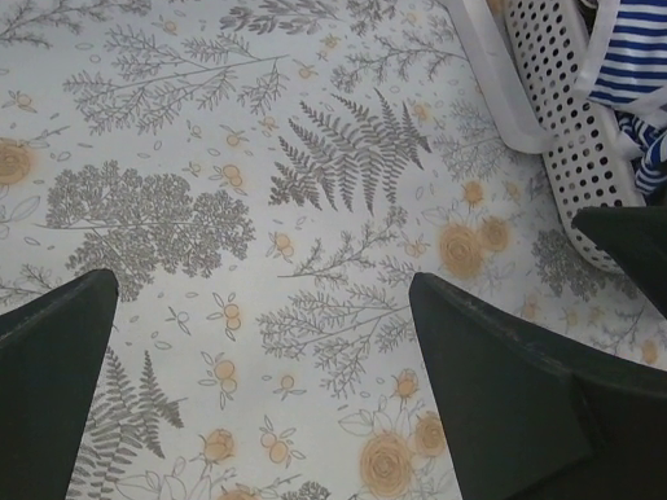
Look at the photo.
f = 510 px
**Question:** I need the distance from the fingertips to the broad-striped garment at column 635, row 70.
**Answer:** Approximately 36.2 cm

**Question:** Is the perforated white basket at column 589, row 174 to the gripper's left or to its right?
**Answer:** Right

**Question:** I need the approach-axis distance from the fingertips to the perforated white basket at column 589, row 174.
**Answer:** Approximately 20.8 cm

